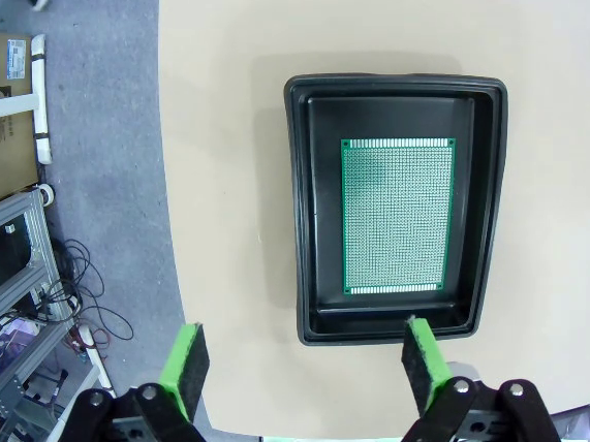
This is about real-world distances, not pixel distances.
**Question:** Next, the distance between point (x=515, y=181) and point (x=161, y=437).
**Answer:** approx. 0.271 metres

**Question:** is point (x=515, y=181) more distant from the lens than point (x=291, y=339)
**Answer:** no

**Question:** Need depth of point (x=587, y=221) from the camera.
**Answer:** approx. 0.248 metres

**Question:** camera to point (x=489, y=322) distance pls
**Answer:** approx. 0.289 metres

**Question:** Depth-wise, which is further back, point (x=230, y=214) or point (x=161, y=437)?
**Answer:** point (x=230, y=214)

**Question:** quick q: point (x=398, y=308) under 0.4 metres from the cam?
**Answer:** yes

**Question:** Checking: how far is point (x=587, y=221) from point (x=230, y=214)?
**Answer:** approx. 0.297 metres

